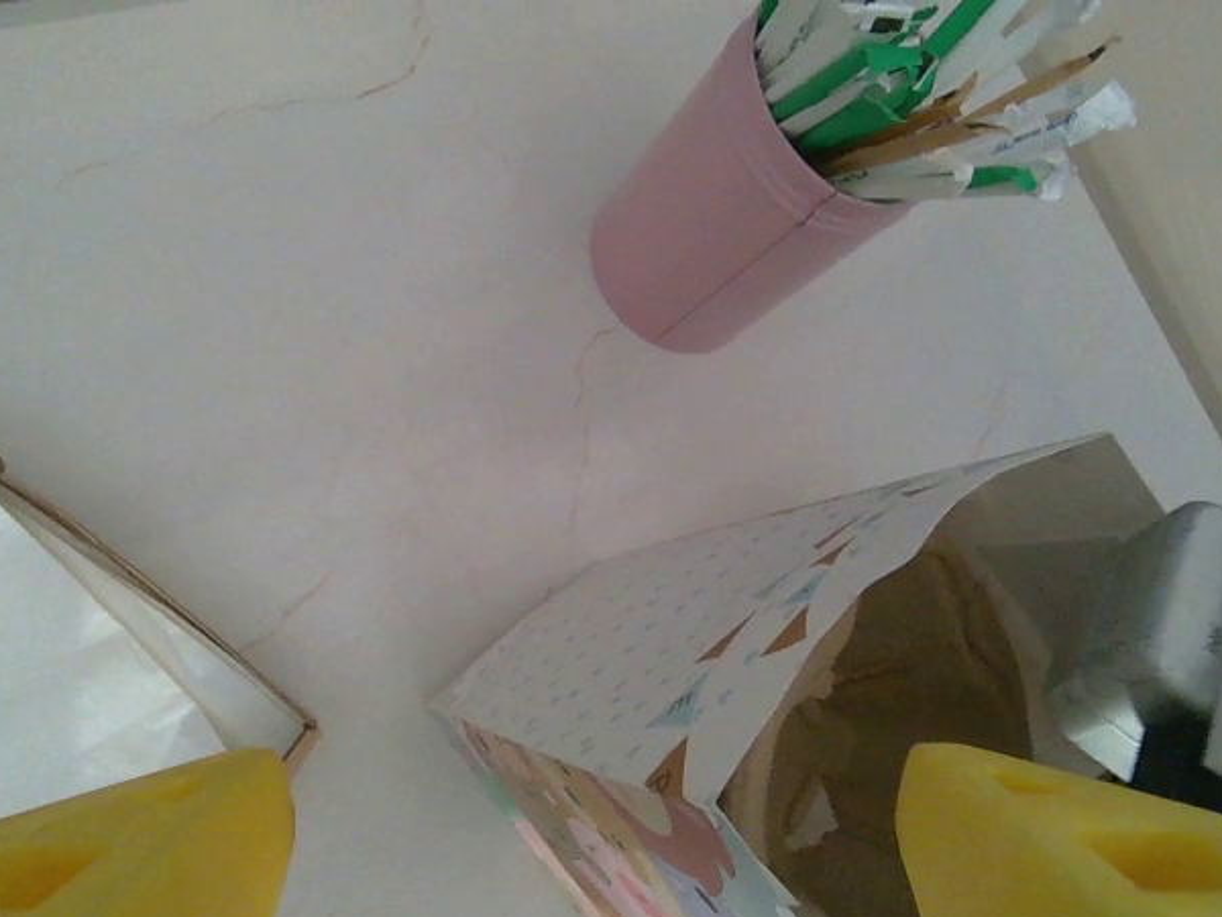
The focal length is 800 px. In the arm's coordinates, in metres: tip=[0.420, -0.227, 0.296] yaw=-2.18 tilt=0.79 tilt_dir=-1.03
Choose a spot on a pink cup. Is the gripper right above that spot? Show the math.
Pink cup: at (724, 223)
Where the gripper would land: (350, 726)
Error right in the picture ≈ 0.130 m
Error up in the picture ≈ 0.204 m
Picture right, in the arm's axes = (cos(yaw), sin(yaw)) = (cos(-2.18), sin(-2.18)) = (-0.572, -0.820)
Picture up, in the arm's axes = (-sin(yaw), cos(yaw)) = (0.820, -0.572)
Move = error right × picture right + error up × picture up = 0.130 × (-0.572, -0.820) + 0.204 × (0.820, -0.572) = (0.093, -0.223) m
Target = tip + move = (0.420, -0.227) + (0.093, -0.223) = (0.513, -0.450) m
Length of the move = √(0.093² + (-0.223)²) = 0.242 m
Lined up (within 0.02 m)? 0.242 ≥ 0.02, so no
